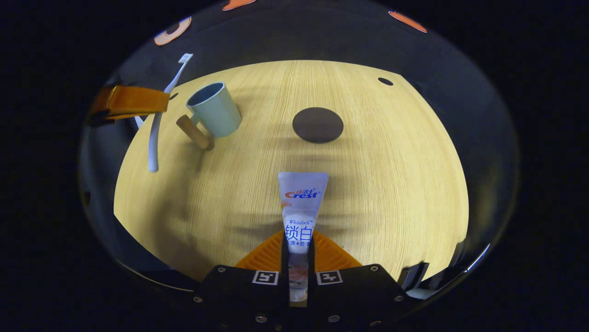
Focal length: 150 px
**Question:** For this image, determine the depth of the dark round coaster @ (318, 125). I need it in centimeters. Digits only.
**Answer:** 26.2

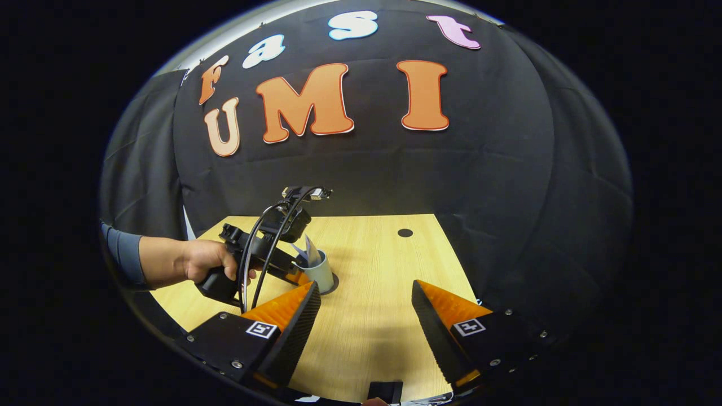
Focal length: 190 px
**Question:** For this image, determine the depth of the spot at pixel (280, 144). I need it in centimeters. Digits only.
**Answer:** 64.4

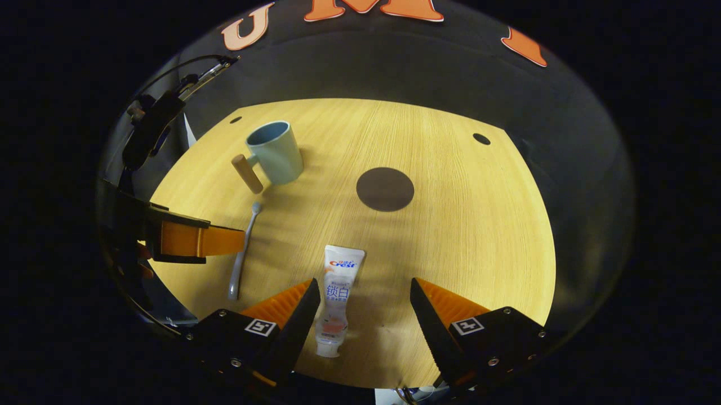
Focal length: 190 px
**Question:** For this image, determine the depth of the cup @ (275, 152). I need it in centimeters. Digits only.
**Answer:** 22.8

